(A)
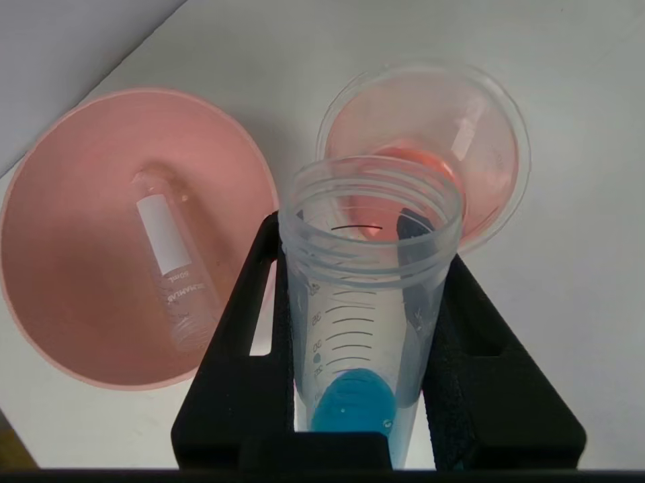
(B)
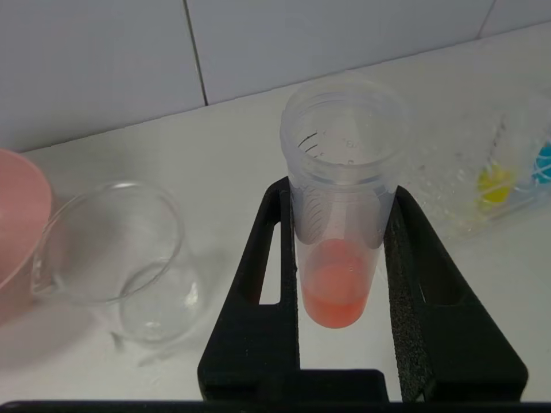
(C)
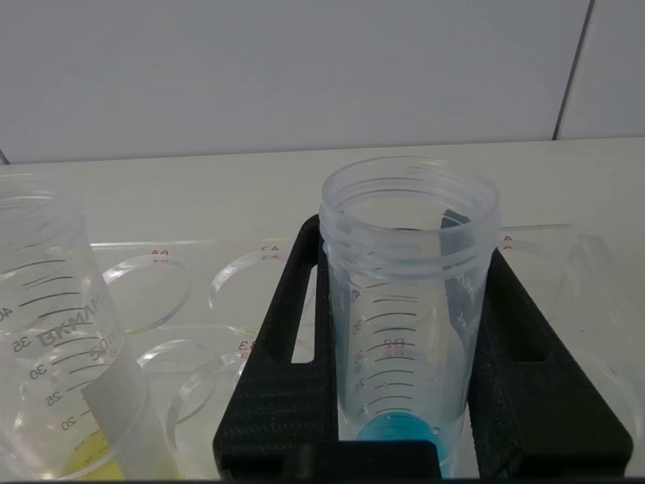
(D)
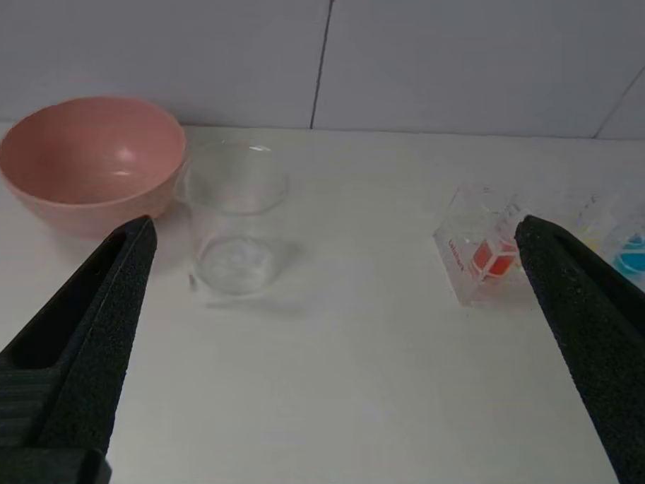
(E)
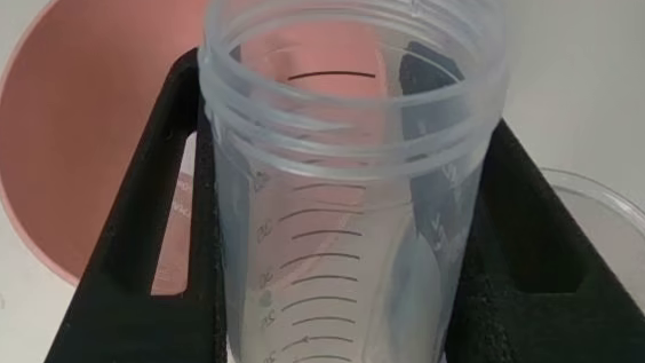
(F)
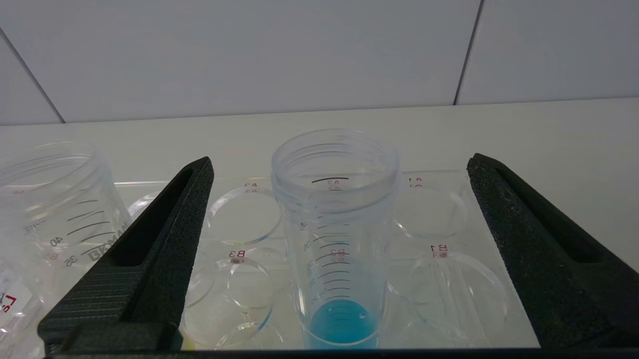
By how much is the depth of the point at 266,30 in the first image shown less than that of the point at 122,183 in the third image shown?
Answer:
97 mm.
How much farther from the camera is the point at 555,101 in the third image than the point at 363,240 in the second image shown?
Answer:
242 mm.
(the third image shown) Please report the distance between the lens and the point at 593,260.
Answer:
276 mm.
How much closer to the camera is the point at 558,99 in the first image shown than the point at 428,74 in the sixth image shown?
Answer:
168 mm.
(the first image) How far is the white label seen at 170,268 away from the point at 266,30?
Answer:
180 mm.
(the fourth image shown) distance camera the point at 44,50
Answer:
434 mm.
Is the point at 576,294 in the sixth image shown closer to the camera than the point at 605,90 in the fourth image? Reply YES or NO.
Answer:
YES.
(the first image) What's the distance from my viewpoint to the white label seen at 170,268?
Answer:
225 mm.
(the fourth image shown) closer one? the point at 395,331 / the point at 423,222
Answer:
The point at 395,331.
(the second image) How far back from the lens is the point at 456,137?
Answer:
405 mm.
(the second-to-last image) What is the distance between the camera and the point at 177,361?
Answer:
72 mm.
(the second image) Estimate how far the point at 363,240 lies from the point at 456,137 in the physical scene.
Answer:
356 mm.
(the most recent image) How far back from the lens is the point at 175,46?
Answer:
422 mm.
